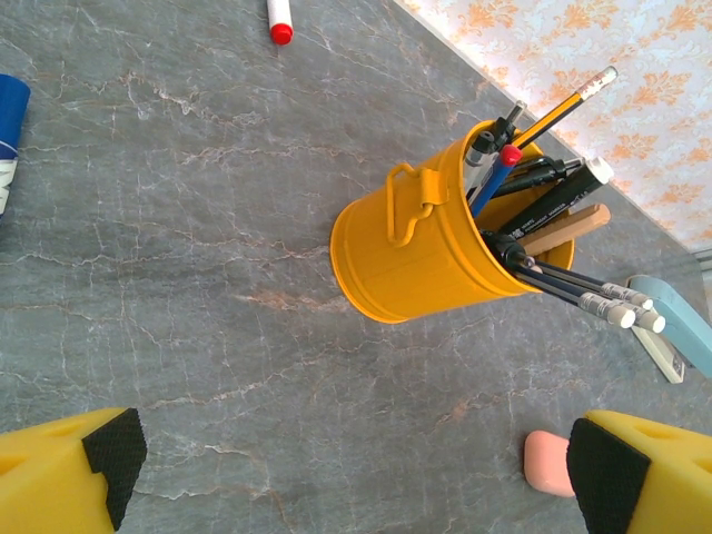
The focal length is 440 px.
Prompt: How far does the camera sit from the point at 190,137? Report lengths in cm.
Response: 25.2 cm

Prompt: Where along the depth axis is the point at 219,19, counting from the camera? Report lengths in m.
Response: 0.283 m

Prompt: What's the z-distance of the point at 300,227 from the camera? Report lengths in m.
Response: 0.281 m

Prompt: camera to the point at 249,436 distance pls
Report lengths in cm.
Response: 23.0 cm

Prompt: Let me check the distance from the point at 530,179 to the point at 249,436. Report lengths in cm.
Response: 20.9 cm

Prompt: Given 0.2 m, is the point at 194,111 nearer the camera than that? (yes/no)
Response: No

